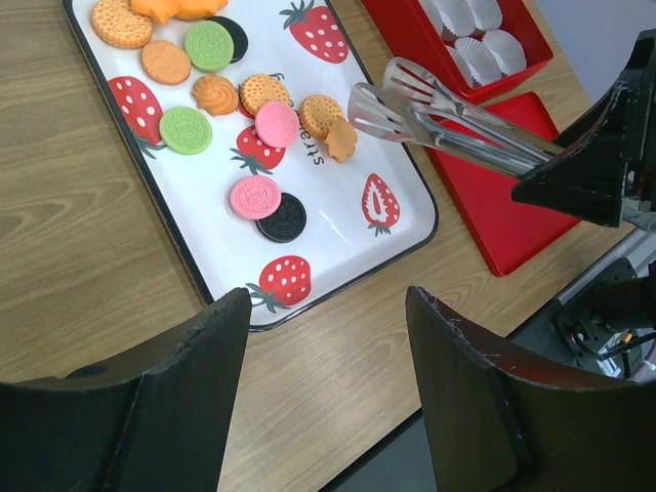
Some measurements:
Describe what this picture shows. A robot's wrist view shows assorted cookies on a white tray with strawberry designs, with metal tongs held by another black gripper and a red box and red lid or tray nearby.
closer one? the point at (243, 115) / the point at (424, 323)
Return JSON. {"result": "point at (424, 323)"}
Kindly provide the distance between the point at (219, 217) and the point at (375, 461). Measure in inches. Return JSON. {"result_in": 10.2}
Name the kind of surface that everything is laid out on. The things are laid out on a wood-grain tabletop.
Where along the depth axis is the point at (126, 29), counting from the camera in inches? Return JSON. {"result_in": 13.6}
From the camera, how far is the orange cookie at pixel (340, 139) in inches? Return JSON. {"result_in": 15.9}
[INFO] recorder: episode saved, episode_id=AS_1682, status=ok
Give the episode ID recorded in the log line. The episode ID is AS_1682.
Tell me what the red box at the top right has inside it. White fluted paper cups are in the red box.
